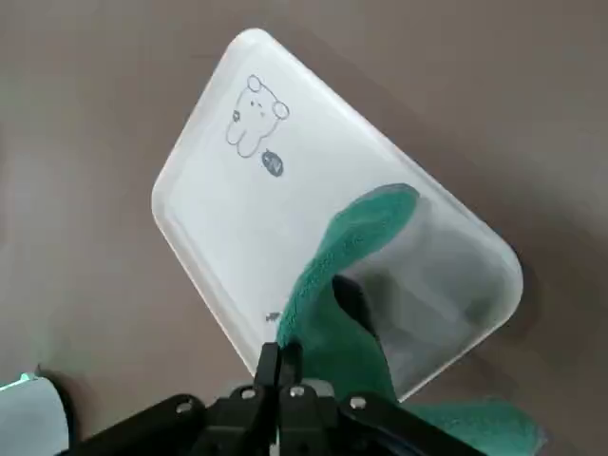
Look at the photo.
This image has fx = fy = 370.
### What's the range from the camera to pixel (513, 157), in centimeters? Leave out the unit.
21.3

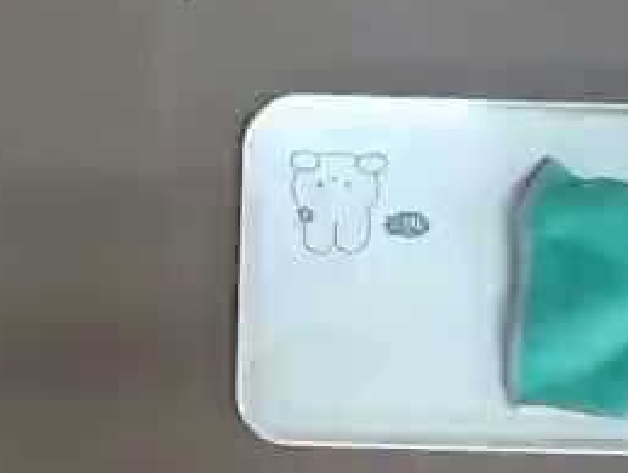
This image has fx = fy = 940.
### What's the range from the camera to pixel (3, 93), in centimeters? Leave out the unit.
55.9

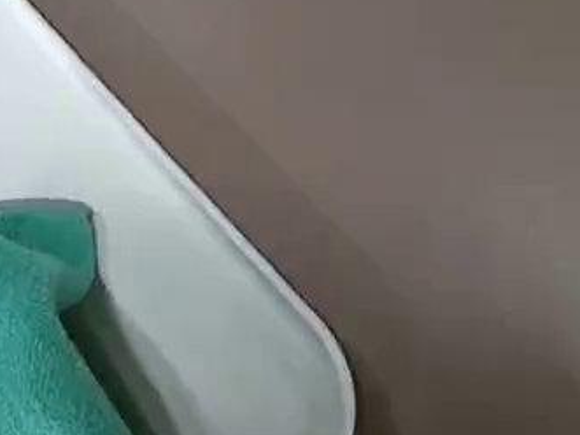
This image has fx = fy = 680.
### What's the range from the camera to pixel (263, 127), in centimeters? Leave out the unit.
21.5

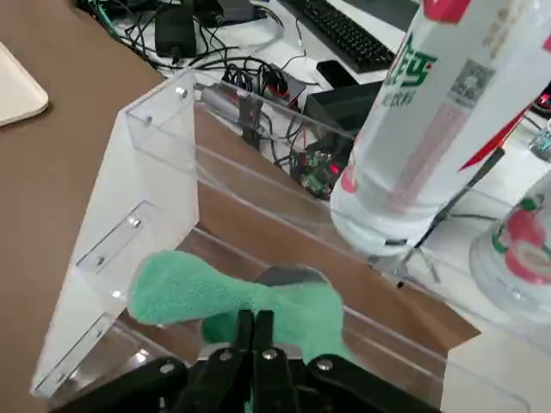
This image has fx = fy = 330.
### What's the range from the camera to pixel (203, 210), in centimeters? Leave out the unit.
45.3

